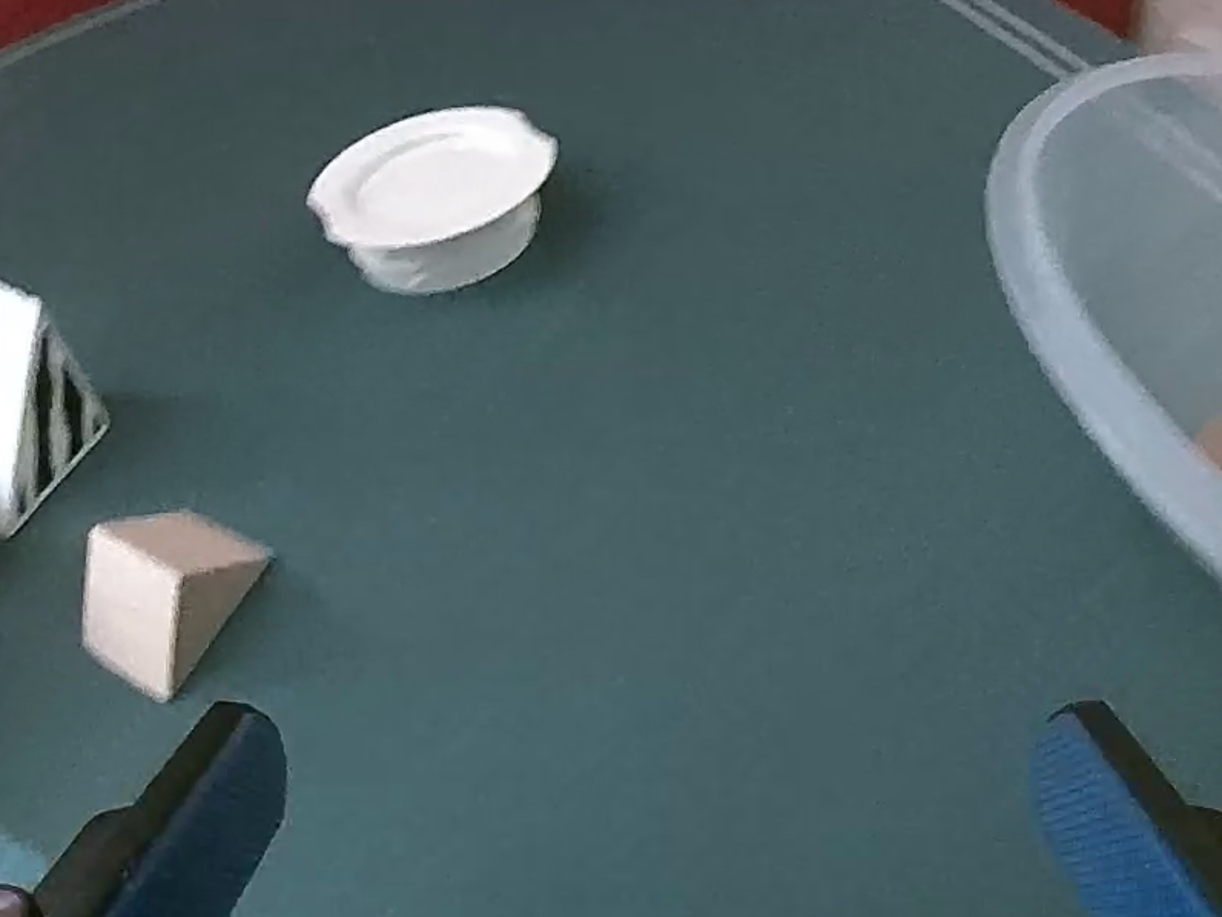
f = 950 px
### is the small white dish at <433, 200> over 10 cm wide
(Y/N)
N.

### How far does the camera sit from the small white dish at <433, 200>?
~23.6 cm.

